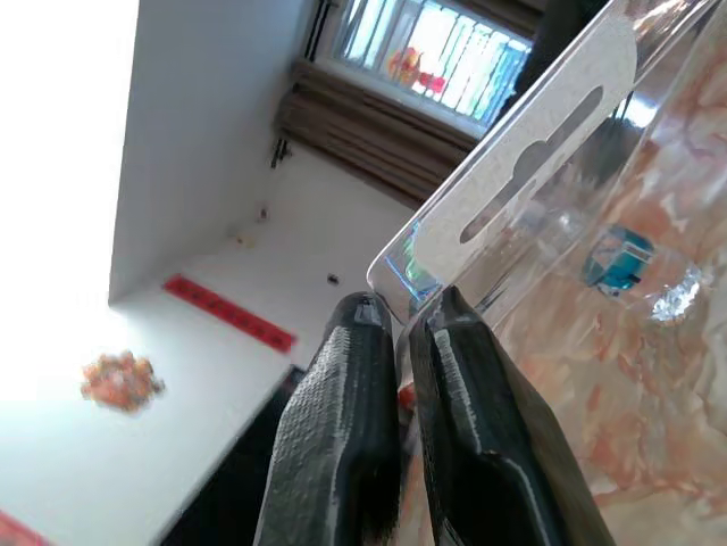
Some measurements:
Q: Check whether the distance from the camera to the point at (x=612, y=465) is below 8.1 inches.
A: Nope.
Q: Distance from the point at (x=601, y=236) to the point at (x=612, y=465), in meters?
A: It's about 0.161 meters.
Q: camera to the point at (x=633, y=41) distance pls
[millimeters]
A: 91 millimeters.
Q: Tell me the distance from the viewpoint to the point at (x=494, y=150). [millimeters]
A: It's about 89 millimeters away.
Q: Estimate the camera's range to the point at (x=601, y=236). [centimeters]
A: Depth: 33.2 centimeters.
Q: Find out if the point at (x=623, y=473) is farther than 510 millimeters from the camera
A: Nope.
